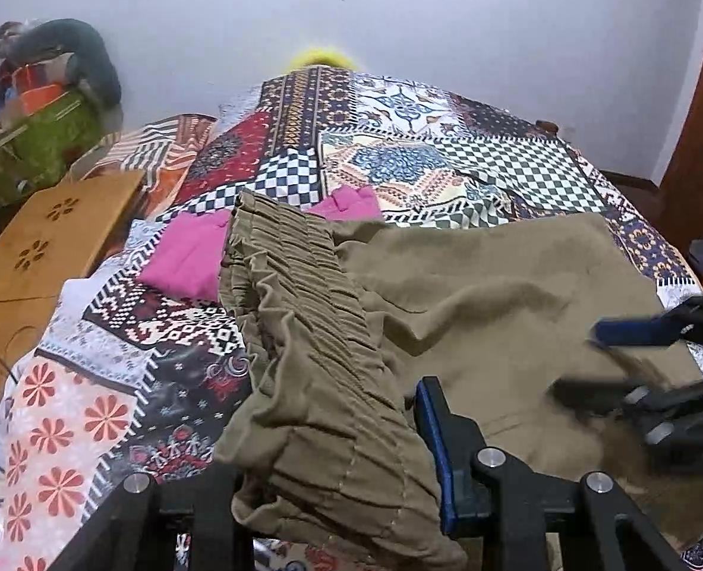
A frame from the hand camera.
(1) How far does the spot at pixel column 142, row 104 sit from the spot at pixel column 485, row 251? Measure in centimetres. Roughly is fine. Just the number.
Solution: 163
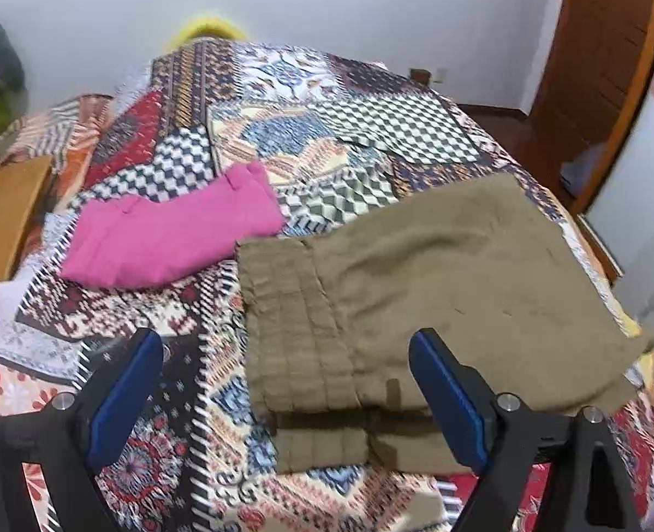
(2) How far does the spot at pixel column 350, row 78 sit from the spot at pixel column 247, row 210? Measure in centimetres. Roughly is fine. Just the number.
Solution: 44
